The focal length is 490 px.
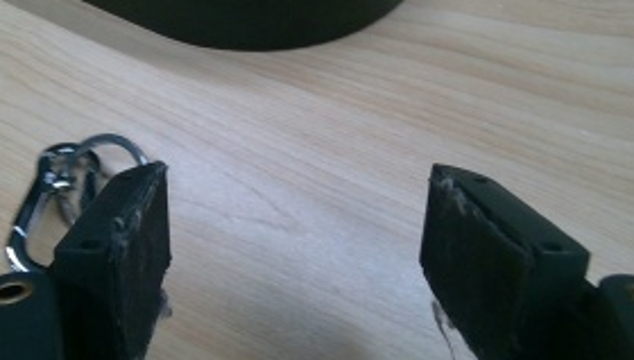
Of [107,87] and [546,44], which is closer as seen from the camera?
[107,87]

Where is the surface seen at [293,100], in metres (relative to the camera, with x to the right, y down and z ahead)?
(-0.008, -0.027, 0.166)

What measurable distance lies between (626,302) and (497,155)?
0.328 feet

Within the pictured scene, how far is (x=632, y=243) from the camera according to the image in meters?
0.154

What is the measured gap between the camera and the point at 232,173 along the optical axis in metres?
0.149

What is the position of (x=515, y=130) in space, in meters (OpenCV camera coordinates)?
(0.064, -0.016, 0.171)

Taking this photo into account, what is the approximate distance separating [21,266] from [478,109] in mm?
149

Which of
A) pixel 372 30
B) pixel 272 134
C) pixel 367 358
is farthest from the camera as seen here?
pixel 372 30

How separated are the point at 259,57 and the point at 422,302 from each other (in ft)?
0.323

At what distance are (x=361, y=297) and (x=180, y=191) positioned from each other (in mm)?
61

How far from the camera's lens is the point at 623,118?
17.9cm

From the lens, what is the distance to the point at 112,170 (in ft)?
0.474

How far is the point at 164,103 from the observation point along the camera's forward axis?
160 millimetres

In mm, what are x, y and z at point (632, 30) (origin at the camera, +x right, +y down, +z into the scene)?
(120, -57, 203)

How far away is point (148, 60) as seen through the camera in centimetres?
16.9

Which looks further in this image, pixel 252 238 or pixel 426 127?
pixel 426 127

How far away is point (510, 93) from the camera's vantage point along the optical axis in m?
0.179

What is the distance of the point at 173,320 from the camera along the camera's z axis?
0.409 ft

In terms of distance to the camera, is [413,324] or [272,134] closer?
[413,324]

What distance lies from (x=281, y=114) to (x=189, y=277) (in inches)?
2.45

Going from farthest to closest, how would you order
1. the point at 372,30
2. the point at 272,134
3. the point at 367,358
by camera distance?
1. the point at 372,30
2. the point at 272,134
3. the point at 367,358

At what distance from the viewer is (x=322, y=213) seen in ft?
0.480

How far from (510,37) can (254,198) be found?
118mm
